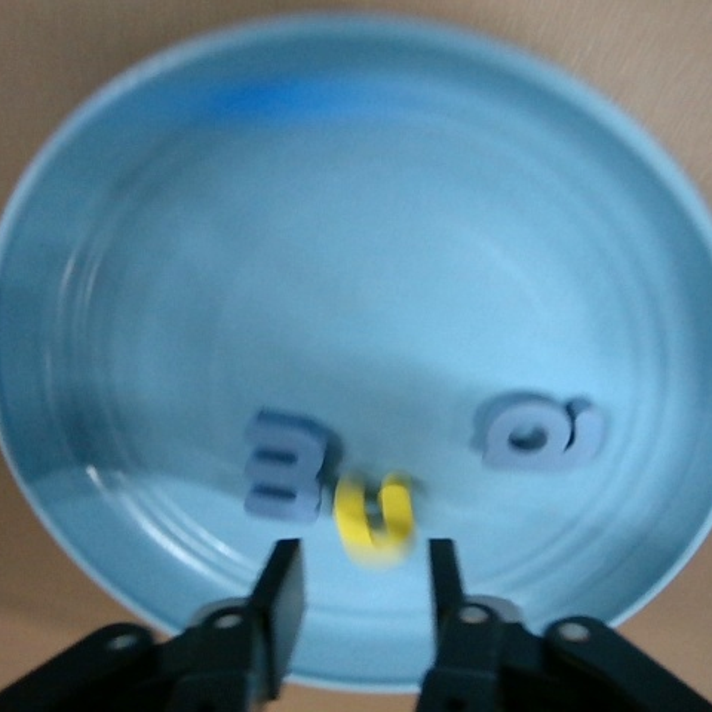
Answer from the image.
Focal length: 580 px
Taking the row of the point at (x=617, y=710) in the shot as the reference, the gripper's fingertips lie above it.
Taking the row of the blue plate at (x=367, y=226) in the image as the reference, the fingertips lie below it.
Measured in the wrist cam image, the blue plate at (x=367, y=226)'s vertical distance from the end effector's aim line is 0.095 m up.
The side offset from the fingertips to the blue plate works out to 0.002 m right.
